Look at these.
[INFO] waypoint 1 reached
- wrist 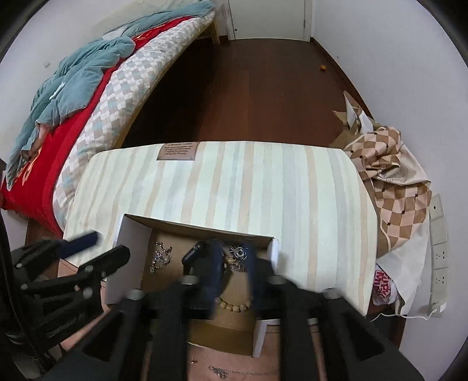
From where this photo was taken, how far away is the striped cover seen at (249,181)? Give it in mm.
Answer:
257 millimeters
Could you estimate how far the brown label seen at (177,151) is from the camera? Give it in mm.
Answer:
294 millimeters
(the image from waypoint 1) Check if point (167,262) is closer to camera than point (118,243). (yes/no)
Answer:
no
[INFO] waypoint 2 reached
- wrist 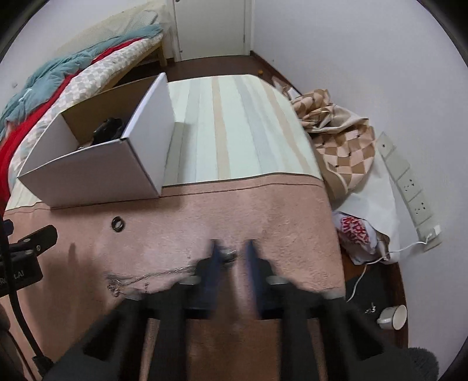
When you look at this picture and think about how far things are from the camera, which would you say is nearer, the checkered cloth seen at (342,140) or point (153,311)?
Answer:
point (153,311)
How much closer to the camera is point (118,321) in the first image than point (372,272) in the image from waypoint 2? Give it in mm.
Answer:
428 millimeters
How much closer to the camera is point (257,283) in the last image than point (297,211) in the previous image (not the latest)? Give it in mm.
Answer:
152 millimeters
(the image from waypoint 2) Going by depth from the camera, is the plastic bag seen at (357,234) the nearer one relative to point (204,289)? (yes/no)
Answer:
no
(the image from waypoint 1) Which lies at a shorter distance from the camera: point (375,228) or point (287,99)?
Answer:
point (375,228)
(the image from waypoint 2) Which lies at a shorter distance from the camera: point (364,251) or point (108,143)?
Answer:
point (108,143)
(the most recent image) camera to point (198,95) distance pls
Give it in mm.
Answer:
244 millimeters
